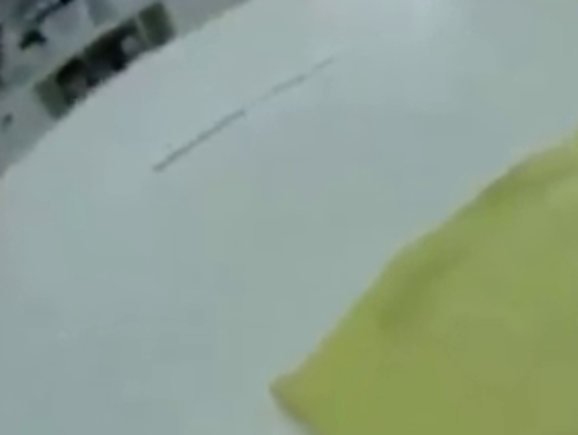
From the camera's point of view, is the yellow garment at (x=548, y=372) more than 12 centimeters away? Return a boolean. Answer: True
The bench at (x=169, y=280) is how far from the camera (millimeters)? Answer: Its depth is about 380 millimeters.
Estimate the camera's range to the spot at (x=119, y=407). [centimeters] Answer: It's about 30.6 centimeters away.
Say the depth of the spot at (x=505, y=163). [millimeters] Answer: Looks like 335 millimeters.
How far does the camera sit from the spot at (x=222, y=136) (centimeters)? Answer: Its depth is about 52.8 centimeters.
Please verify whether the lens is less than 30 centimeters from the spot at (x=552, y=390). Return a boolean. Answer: True
